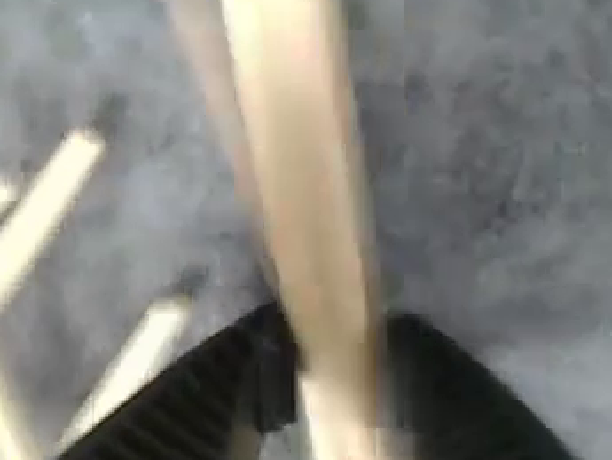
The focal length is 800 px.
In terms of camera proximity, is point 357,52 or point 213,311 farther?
point 213,311

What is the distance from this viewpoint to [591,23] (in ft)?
0.330

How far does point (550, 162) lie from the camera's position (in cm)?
11.0

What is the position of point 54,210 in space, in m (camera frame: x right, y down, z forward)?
(-0.035, -0.003, 0.114)

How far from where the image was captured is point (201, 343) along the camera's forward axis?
115 millimetres

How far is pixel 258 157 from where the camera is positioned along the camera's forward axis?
0.366 feet

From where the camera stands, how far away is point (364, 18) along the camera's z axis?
0.102 meters

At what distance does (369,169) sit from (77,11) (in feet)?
0.144

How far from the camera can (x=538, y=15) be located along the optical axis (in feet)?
0.330

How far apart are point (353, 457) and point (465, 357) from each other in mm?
28

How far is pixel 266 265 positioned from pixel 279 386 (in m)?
0.018

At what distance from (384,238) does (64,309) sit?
5.0 centimetres

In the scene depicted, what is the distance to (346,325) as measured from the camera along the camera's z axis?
0.122 metres

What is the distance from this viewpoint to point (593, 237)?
0.377ft

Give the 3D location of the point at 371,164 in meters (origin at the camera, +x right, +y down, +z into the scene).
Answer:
(0.009, -0.009, 0.111)

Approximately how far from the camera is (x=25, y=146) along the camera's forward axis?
0.113 metres

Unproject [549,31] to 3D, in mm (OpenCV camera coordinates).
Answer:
(31, -25, 101)
